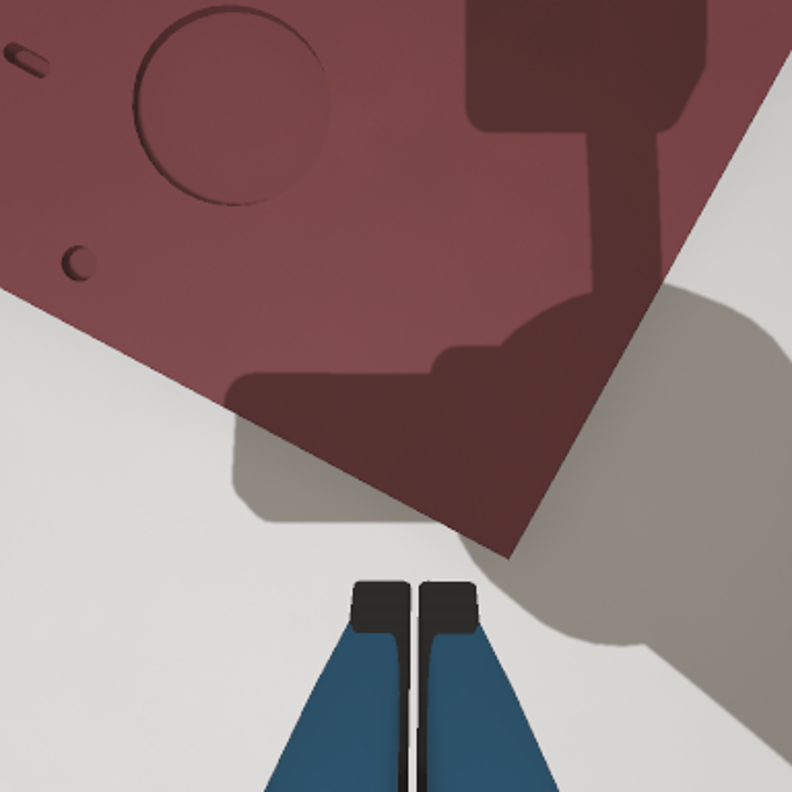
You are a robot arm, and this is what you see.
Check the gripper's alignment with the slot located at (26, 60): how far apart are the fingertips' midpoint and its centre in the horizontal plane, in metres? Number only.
0.148
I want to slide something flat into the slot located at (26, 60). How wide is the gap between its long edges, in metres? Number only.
0.005
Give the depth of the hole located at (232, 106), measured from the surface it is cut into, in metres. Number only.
0.003
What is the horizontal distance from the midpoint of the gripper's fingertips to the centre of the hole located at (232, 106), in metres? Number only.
0.111
